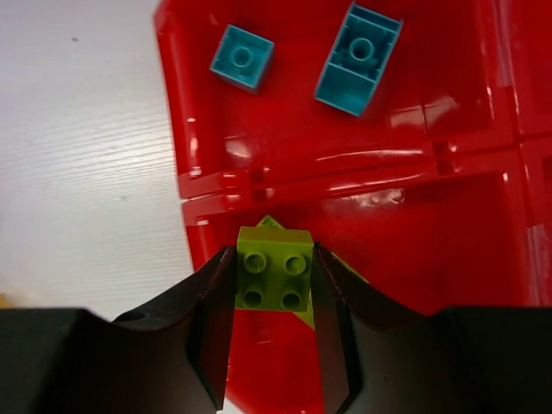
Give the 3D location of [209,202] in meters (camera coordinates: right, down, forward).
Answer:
(-0.034, -0.002, 0.181)

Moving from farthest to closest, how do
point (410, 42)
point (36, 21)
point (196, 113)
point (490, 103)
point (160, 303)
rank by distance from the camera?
1. point (36, 21)
2. point (410, 42)
3. point (196, 113)
4. point (490, 103)
5. point (160, 303)

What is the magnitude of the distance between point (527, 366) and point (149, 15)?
0.934 ft

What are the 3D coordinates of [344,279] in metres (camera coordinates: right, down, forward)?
(0.021, 0.022, 0.101)

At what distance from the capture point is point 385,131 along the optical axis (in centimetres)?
23.1

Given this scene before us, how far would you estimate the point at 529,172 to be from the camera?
0.506 ft

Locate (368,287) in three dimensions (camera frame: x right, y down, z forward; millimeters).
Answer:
(27, 23, 95)

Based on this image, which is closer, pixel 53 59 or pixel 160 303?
pixel 160 303

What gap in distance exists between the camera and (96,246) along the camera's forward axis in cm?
25.1

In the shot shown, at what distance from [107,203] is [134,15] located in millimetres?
138

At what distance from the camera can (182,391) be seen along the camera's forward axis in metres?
0.067

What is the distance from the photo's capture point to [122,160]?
0.248 metres

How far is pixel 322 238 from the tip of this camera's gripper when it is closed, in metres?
0.092

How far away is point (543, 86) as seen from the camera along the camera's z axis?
0.156 m

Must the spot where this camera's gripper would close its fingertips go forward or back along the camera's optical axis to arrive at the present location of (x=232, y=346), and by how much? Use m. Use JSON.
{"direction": "forward", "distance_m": 0.053}

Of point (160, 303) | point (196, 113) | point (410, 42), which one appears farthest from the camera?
point (410, 42)

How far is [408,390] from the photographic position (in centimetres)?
4.5

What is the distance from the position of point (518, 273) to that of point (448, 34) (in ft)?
0.417

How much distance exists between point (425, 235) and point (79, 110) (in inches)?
10.37

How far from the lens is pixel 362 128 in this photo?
0.232 metres

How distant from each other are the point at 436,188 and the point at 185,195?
6.26 inches

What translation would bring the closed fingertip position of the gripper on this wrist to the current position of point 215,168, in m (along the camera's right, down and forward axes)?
(-0.036, -0.044, 0.065)

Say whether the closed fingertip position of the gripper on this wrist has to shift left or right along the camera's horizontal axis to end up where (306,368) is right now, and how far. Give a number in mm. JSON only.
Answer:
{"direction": "right", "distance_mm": 20}

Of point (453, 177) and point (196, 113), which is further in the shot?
point (196, 113)

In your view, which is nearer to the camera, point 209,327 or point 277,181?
point 209,327

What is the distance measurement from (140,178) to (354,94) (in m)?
0.159

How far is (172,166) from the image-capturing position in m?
0.245
